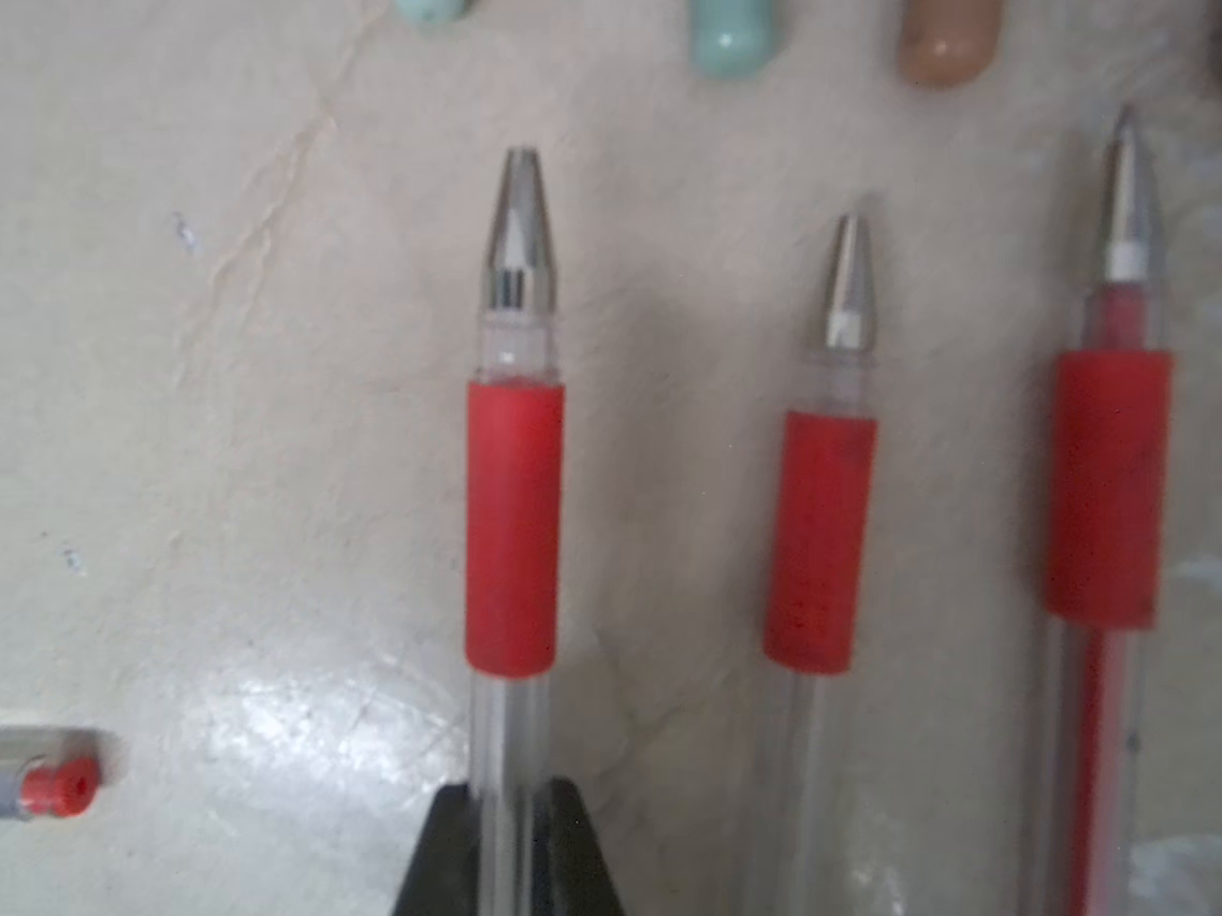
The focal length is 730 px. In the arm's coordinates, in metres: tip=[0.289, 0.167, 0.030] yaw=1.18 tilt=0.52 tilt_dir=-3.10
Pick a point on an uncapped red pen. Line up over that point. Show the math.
Uncapped red pen: at (513, 524)
Spot straight below the gripper: (495, 837)
Gap right in the picture ≈ 0.006 m
Gap up in the picture ≈ 0.040 m
Picture right, in the arm's axes = (cos(yaw), sin(yaw)) = (cos(1.18), sin(1.18)) = (0.381, 0.925)
Picture up, in the arm's axes = (-sin(yaw), cos(yaw)) = (-0.925, 0.381)
Move = gap right * picture right + gap up * picture up = 0.006 * (0.381, 0.925) + 0.040 * (-0.925, 0.381) = (-0.035, 0.021) m
Goal = tip + move = (0.289, 0.167) + (-0.035, 0.021) = (0.254, 0.188) m
Length of the move = sqrt((-0.035)^2 + 0.021^2) = 0.041 m
Already lined up (within 0.02 m)? 0.041 >= 0.02, so no
